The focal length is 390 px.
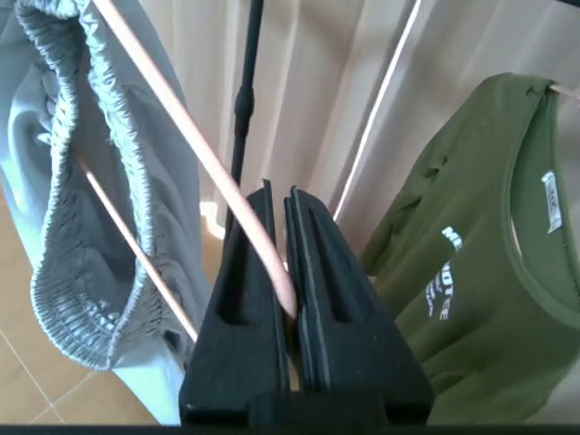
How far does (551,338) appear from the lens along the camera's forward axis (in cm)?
35.2

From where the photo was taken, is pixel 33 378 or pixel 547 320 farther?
pixel 33 378

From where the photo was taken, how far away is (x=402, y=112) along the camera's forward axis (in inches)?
30.40

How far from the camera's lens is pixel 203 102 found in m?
1.097

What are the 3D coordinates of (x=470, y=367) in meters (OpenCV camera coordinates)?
(0.189, 0.159, 0.433)

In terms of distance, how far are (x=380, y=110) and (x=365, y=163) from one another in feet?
0.403

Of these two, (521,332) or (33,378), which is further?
(33,378)

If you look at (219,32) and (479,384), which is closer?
(479,384)

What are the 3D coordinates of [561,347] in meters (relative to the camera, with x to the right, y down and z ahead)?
(0.221, 0.107, 0.344)

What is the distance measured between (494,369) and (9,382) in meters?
1.193

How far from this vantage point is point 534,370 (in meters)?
0.362

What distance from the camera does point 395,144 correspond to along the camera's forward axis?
80.9 centimetres

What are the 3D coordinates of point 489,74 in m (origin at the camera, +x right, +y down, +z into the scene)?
(0.319, -0.231, 0.664)

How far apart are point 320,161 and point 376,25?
1.133 feet

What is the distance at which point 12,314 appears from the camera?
112.7cm

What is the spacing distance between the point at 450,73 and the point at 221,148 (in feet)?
2.303

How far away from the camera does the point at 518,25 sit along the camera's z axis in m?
0.605

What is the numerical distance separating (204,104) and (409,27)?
610 mm

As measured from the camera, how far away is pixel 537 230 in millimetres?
401

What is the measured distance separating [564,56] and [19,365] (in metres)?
1.405

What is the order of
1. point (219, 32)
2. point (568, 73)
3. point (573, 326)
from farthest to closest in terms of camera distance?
1. point (219, 32)
2. point (568, 73)
3. point (573, 326)

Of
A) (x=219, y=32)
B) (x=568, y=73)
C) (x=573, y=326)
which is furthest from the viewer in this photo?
(x=219, y=32)

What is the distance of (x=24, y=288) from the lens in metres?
1.194
